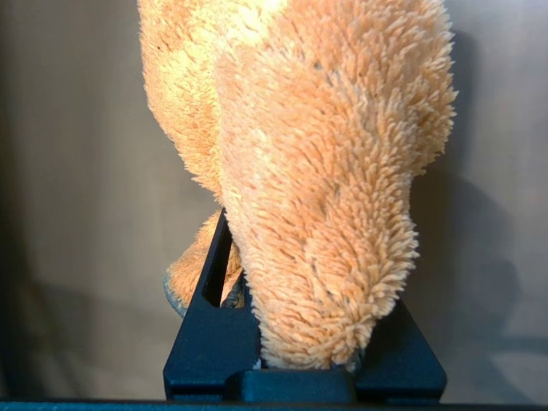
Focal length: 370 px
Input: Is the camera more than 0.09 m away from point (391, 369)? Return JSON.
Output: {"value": false}
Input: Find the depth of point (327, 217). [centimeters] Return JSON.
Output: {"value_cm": 6.7}
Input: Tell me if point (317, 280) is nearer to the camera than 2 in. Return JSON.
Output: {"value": false}
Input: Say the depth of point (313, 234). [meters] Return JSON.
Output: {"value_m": 0.067}
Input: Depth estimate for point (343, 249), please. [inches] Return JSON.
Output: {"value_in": 2.6}
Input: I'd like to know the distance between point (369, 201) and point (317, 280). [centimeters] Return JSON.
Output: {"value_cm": 1.7}
